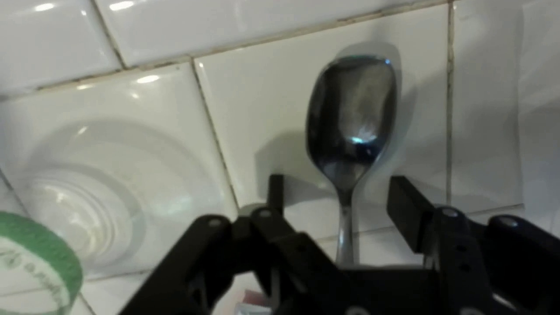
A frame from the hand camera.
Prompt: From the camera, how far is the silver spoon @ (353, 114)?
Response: 125 mm

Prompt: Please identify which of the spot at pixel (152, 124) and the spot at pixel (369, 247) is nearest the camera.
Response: the spot at pixel (152, 124)

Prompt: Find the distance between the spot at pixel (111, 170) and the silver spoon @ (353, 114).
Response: 120 mm

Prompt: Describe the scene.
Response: A metal spoon lies on a white tiled surface, with its handle running down between the dark jaws of a gripper. At the lower left are a clear round object and part of something with a green rim. Dark grout lines run between the tiles.

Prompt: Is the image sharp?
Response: No, it's somewhat soft and blurry.

